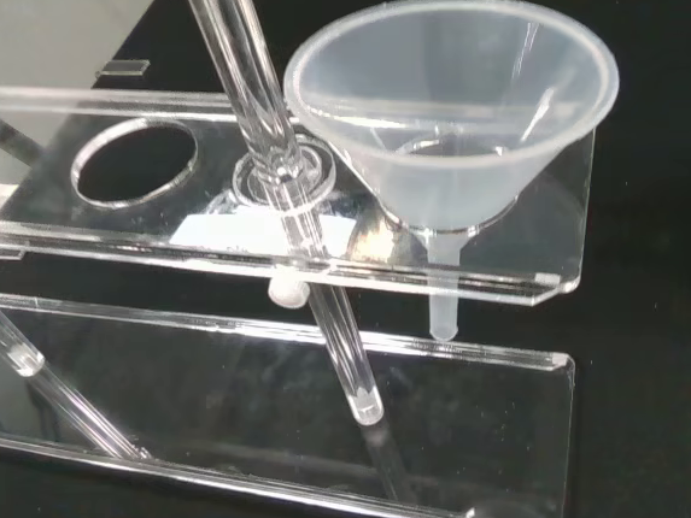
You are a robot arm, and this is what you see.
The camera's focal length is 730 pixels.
further back: the surface at (631,47) or the surface at (234,494) = The surface at (631,47).
the surface at (185,364) depth value = 17 inches.
the surface at (141,429) distance to camera = 16 inches.
